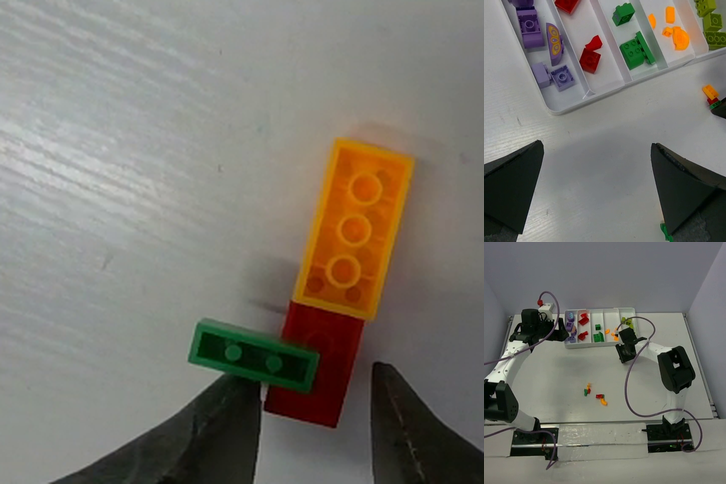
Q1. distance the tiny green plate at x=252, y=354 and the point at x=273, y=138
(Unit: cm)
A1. 4.4 cm

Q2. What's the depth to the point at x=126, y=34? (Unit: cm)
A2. 13.5 cm

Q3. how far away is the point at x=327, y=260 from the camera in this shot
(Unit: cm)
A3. 12.8 cm

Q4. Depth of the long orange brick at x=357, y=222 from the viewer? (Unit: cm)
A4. 12.7 cm

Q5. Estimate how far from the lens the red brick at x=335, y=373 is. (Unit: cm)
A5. 13.4 cm

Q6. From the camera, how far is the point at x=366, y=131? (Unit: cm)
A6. 13.3 cm

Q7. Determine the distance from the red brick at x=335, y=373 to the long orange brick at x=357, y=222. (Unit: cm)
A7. 3.2 cm

